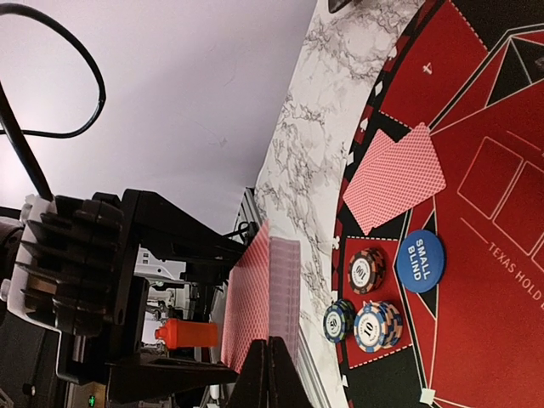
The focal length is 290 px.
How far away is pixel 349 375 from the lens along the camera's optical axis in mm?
251

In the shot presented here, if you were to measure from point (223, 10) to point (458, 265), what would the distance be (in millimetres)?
548

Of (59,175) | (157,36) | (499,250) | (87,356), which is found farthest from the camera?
(59,175)

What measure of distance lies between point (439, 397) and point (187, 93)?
610 mm

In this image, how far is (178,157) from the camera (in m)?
0.64

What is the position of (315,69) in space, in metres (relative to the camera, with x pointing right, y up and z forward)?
(0.080, 0.209, 0.428)

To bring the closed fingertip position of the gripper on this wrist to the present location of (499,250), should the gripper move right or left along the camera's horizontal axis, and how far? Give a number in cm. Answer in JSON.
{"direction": "right", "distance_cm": 14.5}

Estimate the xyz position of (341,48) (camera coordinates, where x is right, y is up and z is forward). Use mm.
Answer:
(106, 213, 362)

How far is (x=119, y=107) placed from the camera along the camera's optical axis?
0.54m

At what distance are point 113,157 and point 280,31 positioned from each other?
45.0cm

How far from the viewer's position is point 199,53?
20.19 inches

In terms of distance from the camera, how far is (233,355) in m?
0.14

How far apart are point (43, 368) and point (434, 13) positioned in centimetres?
516.7

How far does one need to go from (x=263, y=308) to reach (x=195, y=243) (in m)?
0.06

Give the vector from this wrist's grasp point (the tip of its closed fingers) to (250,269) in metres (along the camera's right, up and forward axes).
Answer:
(-0.008, 0.018, 0.048)

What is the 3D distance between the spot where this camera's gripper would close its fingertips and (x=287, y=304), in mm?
25

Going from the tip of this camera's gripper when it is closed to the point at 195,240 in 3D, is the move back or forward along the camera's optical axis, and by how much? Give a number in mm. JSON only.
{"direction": "forward", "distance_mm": 59}

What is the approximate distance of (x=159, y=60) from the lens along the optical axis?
1.651 ft

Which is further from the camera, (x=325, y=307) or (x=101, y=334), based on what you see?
(x=325, y=307)

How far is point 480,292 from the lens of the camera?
5.81 inches

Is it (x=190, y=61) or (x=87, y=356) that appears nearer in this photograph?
(x=87, y=356)

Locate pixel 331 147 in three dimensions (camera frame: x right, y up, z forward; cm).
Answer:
(8.4, 6.9, 36.2)

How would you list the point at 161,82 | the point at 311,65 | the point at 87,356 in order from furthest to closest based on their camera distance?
the point at 161,82, the point at 311,65, the point at 87,356

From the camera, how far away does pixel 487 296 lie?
14.2 cm

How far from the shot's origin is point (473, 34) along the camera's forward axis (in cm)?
16.2

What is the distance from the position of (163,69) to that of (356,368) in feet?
1.90

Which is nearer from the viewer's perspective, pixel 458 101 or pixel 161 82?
pixel 458 101
